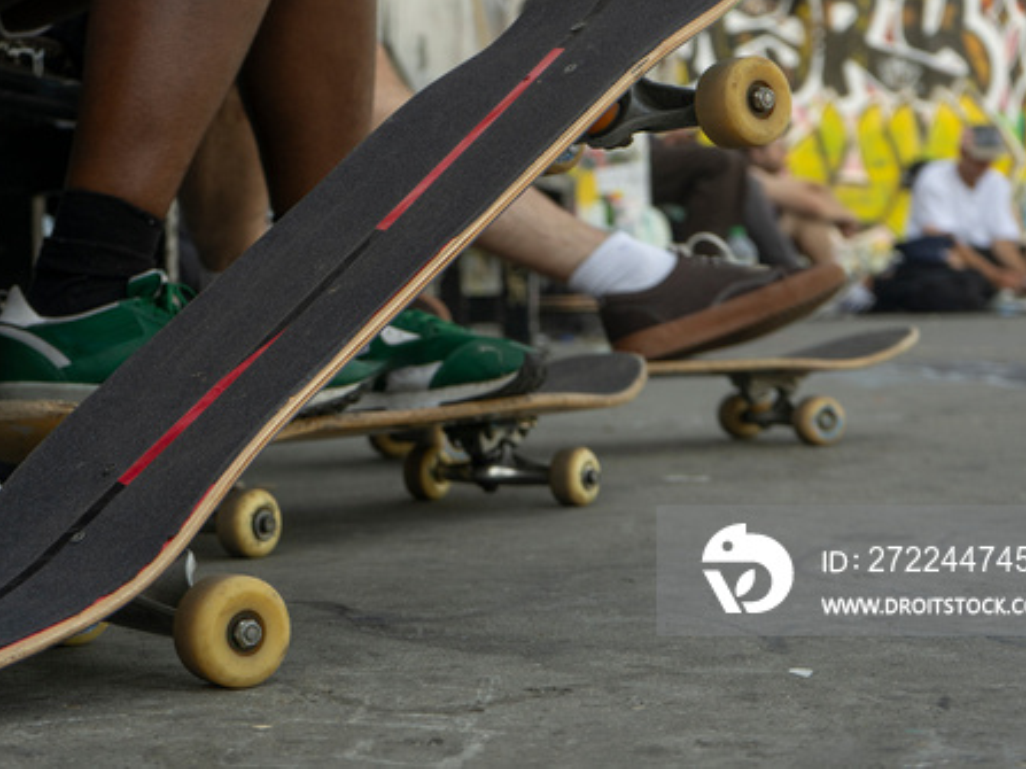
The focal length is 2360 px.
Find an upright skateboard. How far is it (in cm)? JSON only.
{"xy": [345, 278], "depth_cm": 138.8}
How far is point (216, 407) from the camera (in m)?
1.322
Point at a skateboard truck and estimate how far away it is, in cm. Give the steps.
Position in the image: (703, 104)
Endpoints: (563, 152), (788, 90)
Size in the image = √((788 − 563)² + (152 − 90)²) = 233 px
Real size ≈ 15.5 cm
Depth = focal length × real size ÷ size in the image = 2360 × 15.5 ÷ 233 = 157.0 cm
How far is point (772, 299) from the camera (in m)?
2.170
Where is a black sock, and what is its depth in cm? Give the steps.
Position in the image: (92, 253)
Endpoints: (33, 306), (141, 210)
Size in the image = √((141 − 33)² + (306 − 210)²) = 144 px
Real size ≈ 10.0 cm
Depth = focal length × real size ÷ size in the image = 2360 × 10.0 ÷ 144 = 163.9 cm
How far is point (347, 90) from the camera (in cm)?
178.1
